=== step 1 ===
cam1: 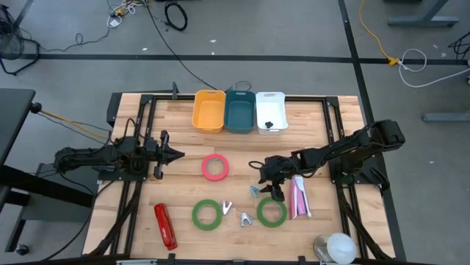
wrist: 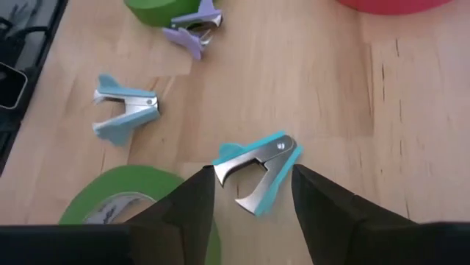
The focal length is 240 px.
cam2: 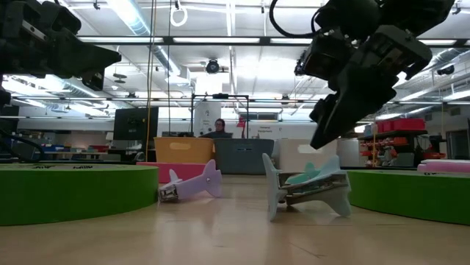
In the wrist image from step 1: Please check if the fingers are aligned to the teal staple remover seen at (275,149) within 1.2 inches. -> Yes.
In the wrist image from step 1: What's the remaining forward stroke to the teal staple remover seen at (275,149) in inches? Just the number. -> 1.8
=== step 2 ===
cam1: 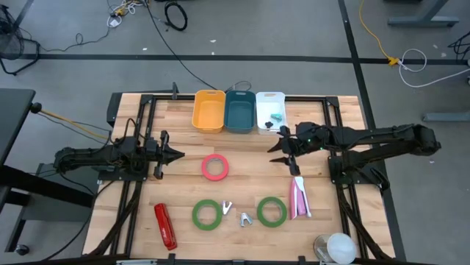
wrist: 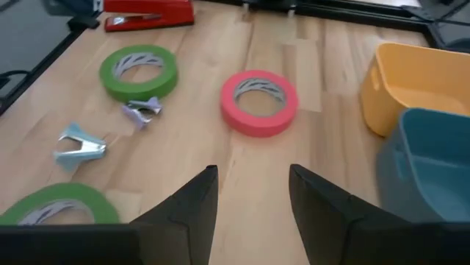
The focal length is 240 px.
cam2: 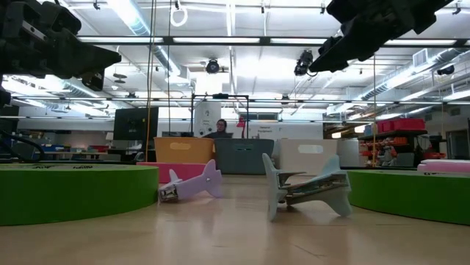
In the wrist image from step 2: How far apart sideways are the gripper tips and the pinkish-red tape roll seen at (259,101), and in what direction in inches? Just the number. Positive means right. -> 1.2
